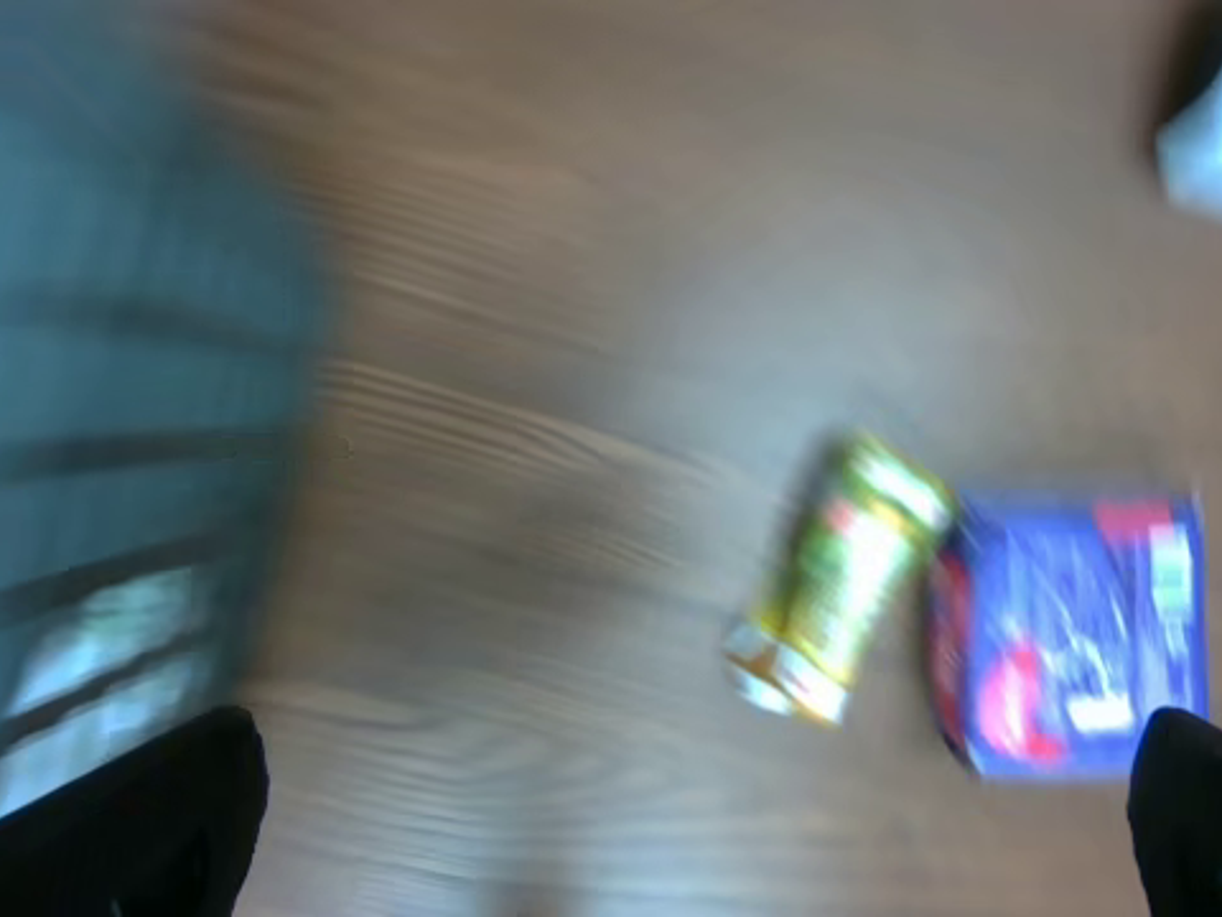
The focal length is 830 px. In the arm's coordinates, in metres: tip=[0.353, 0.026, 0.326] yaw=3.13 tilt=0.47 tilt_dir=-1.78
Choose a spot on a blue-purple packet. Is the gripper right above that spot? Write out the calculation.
Blue-purple packet: pixel (1067, 584)
Where the gripper would land: (618, 526)
Error right in the image ≈ 0.208 m
Error up in the image ≈ -0.023 m
Image right, in the arm's axes = (cos(yaw), sin(yaw)) = (cos(3.13), sin(3.13)) = (-1.000, 0.012)
Image up, in the arm's axes = (-sin(yaw), cos(yaw)) = (-0.012, -1.000)
Move = error right × image right + error up × image up = 0.208 × (-1.000, 0.012) + (-0.023) × (-0.012, -1.000) = (-0.208, 0.025) m
Goal = tip + move = (0.353, 0.026) + (-0.208, 0.025) = (0.145, 0.051) m
Length of the move = √((-0.208)² + 0.025²) = 0.209 m
Lined up (within 0.02 m)? 0.209 ≥ 0.02, so no
